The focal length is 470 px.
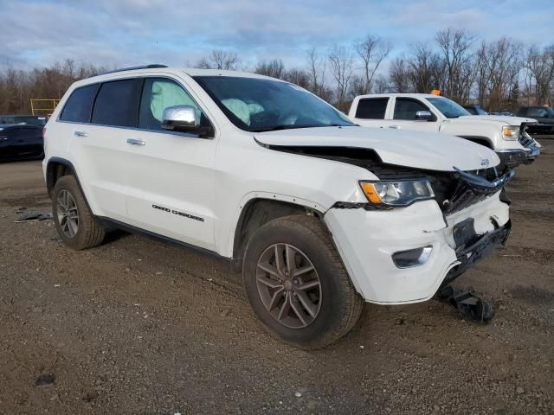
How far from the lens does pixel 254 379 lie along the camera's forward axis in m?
2.81

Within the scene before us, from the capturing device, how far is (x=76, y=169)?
483cm

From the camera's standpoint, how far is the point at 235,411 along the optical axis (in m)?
2.51

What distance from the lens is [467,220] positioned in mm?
3111

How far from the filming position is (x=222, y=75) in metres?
4.05

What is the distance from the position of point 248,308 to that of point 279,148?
54.4 inches

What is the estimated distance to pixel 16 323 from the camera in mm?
3500

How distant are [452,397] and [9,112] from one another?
58.9 m

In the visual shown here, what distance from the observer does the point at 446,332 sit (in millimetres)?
3334

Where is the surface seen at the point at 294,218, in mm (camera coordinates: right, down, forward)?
(112, 68, 2992)

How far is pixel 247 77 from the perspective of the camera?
4.21m

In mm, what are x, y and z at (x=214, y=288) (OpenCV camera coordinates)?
(-554, 715, 4184)

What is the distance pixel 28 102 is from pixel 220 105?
185ft

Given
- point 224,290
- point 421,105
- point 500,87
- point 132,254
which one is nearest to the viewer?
point 224,290

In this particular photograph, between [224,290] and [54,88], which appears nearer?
[224,290]

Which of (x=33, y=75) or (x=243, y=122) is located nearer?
(x=243, y=122)

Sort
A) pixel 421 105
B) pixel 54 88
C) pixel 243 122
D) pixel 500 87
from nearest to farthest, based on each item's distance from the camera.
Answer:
pixel 243 122 → pixel 421 105 → pixel 54 88 → pixel 500 87

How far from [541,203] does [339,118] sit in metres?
5.02

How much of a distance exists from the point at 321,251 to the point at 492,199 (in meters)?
1.56

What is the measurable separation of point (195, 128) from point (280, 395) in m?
1.90

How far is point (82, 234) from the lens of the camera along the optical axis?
5.02 metres

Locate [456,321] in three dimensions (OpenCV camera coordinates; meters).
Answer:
(1.32, 0.84, 3.49)
